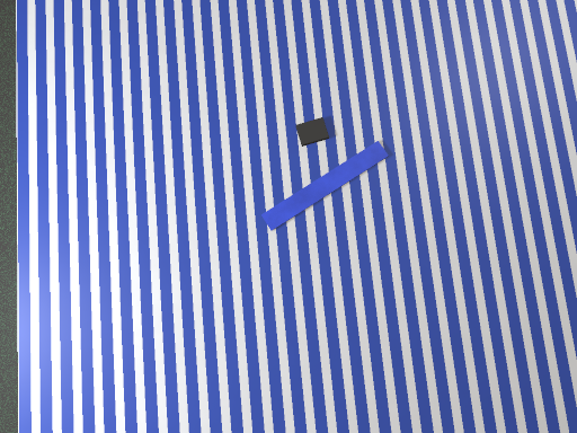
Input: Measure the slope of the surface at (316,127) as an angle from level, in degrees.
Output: 0
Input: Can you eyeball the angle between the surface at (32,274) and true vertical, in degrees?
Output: 90
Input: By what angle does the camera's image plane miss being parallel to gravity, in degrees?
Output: 82
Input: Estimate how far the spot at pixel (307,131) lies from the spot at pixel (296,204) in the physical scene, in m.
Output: 0.135
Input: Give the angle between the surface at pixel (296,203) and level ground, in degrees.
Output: 0
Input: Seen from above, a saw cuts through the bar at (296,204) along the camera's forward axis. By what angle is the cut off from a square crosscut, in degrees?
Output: 33
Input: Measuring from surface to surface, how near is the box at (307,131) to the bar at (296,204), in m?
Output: 0.053
